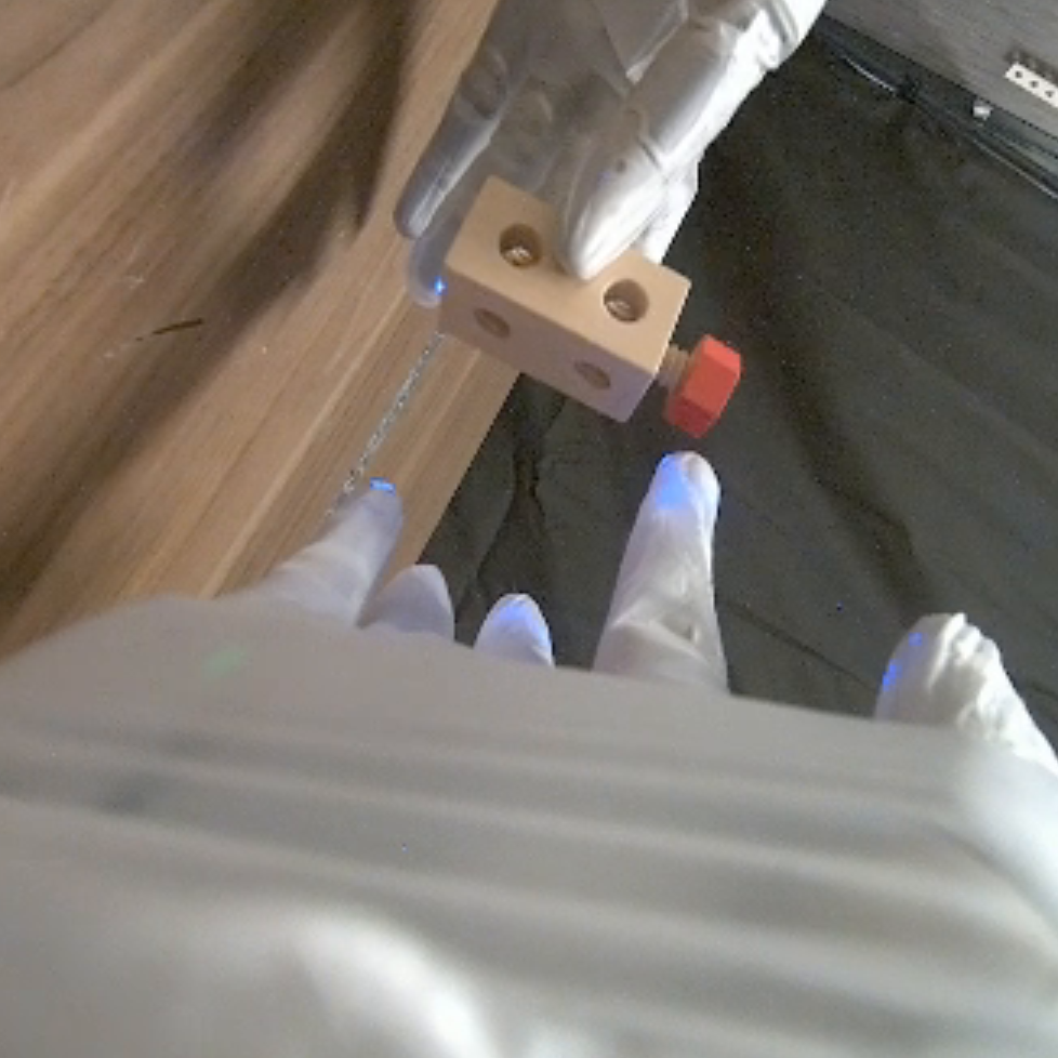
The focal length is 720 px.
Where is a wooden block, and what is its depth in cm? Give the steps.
Position in the image: (569, 309)
Edges: (454, 247), (662, 354)
Size in pixels = √((662 − 454)² + (354 − 247)²) = 234 px
Actual size ≈ 6.3 cm
Depth = focal length × actual size / size in pixels = 720 × 6.3 / 234 = 19.4 cm
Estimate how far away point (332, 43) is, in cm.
22.3
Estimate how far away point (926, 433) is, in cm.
82.6
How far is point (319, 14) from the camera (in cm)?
21.2
